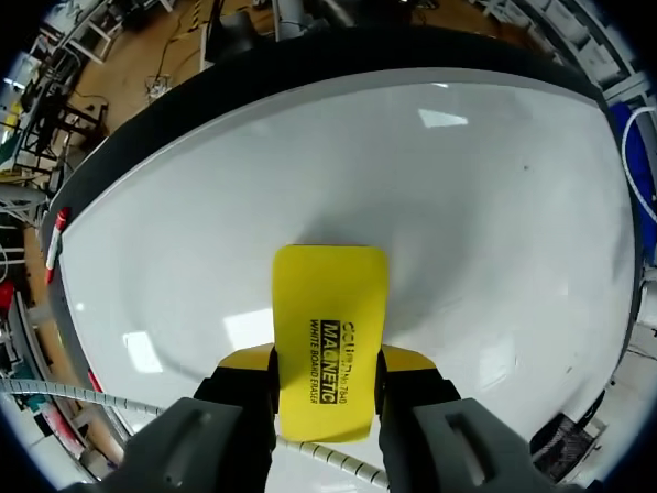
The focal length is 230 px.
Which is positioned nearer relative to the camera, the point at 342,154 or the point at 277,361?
the point at 277,361

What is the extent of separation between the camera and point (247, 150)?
0.131 m

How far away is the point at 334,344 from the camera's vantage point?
0.291 ft

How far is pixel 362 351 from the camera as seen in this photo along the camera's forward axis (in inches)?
3.49

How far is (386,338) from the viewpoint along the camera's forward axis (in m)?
0.132

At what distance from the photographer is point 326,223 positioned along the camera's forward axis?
0.131 m

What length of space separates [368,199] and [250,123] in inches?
3.57

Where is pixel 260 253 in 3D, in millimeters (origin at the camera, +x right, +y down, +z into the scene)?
(-40, 4, 132)

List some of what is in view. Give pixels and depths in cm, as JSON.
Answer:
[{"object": "eraser", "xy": [331, 330], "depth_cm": 8.9}]

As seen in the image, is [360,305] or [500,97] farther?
[500,97]

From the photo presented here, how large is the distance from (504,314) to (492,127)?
14.0 centimetres

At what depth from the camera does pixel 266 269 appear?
0.132 meters

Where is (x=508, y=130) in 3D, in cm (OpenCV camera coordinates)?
(14.3, -9.2, 12.5)

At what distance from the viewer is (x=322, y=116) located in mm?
129

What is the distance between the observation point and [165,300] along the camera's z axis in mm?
135

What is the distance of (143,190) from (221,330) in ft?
0.402

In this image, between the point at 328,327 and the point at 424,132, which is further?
the point at 424,132

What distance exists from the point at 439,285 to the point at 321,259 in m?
0.083
